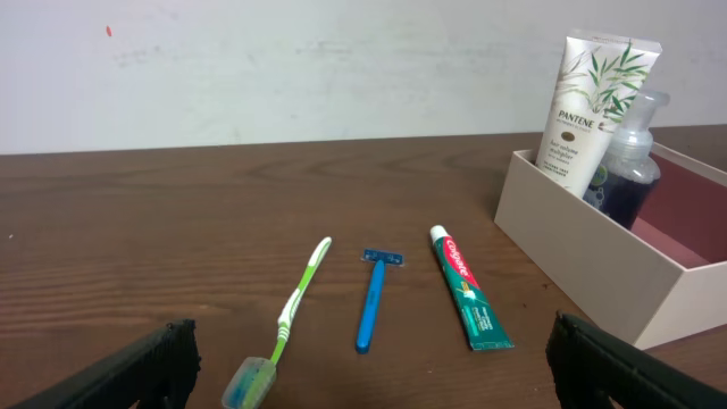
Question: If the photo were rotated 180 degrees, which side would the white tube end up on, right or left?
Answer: Left.

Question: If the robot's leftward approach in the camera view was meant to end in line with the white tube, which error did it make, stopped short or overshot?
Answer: Overshot.

